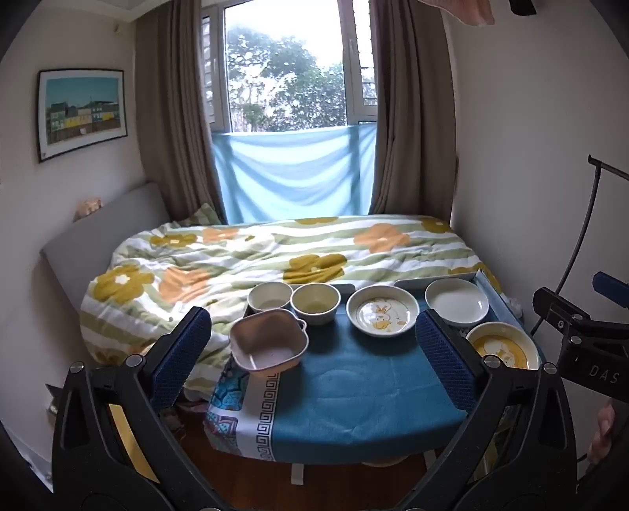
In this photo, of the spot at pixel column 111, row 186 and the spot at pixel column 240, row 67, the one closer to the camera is the spot at pixel column 111, row 186.
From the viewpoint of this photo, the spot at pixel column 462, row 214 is 131.1 centimetres away.
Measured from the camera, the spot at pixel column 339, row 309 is 60.4 centimetres away.
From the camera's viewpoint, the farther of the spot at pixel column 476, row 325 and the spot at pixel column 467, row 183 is the spot at pixel column 467, row 183.
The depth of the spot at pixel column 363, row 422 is 32.5 centimetres.
